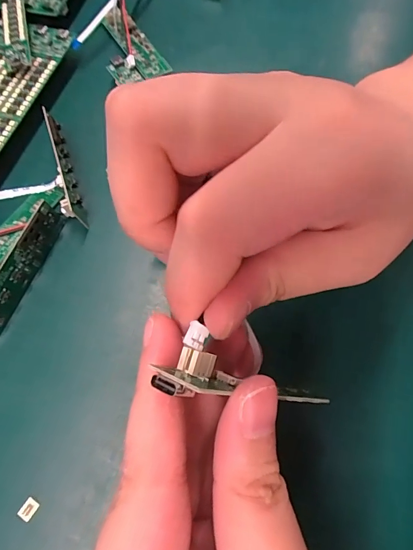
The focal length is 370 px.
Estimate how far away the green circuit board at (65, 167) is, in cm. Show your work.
Opposite edges: (42, 106), (77, 219)
Real size ≈ 7.4 cm
Apparent size = √((77 − 42)² + (219 − 106)²) = 118 px
Distance from the camera = focal length × real size / apparent size = 370 × 7.4 / 118 = 23.2 cm
